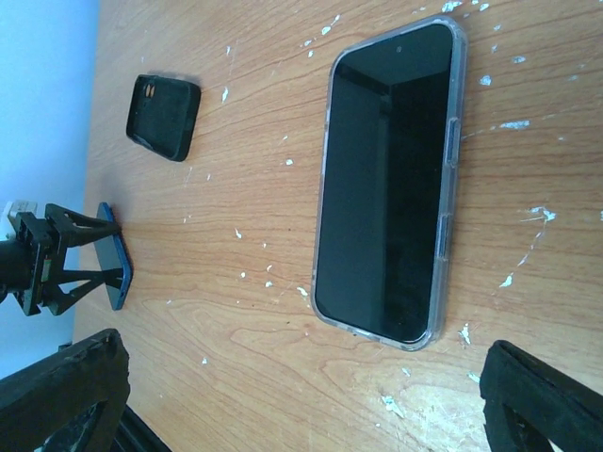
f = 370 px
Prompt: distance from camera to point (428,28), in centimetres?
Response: 16.6 centimetres

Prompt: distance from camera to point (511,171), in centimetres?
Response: 14.8 centimetres

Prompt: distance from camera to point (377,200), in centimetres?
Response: 18.2 centimetres

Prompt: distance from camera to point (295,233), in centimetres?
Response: 23.7 centimetres

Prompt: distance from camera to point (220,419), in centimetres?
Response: 28.5 centimetres

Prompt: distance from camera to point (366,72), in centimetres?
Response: 19.0 centimetres

